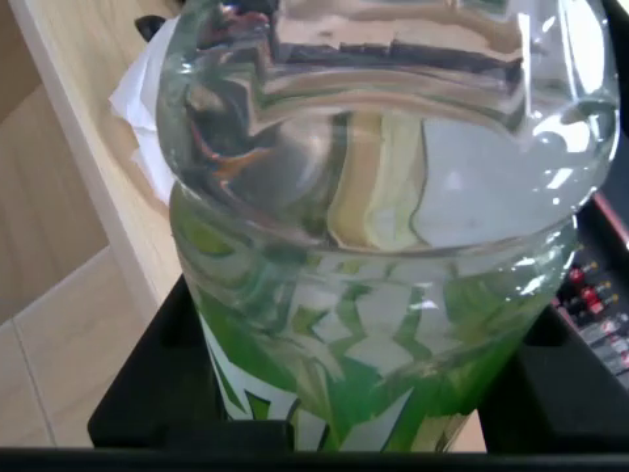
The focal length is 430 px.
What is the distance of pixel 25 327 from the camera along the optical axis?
372mm

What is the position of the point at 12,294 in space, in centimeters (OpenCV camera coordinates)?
(-79.0, 15.3, 111.7)

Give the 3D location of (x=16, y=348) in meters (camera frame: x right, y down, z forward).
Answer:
(-0.262, 0.099, 0.375)

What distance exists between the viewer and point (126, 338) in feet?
1.064

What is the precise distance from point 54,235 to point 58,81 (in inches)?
33.87

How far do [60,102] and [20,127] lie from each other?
3.115 feet

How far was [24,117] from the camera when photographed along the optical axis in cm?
115.2

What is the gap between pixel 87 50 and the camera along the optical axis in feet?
1.417

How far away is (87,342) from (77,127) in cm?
17.7

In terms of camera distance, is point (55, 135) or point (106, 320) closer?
point (106, 320)

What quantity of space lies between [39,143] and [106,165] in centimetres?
91.3

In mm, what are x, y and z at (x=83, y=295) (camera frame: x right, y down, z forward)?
(-186, 48, 344)

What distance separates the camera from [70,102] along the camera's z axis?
0.363 meters

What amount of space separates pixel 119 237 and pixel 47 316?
102mm

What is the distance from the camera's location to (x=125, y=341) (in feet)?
1.066

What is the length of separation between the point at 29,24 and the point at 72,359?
11.75 inches

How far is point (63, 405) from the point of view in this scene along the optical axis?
348 millimetres

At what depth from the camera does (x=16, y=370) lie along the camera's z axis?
1.227 ft

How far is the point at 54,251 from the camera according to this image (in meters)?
1.087
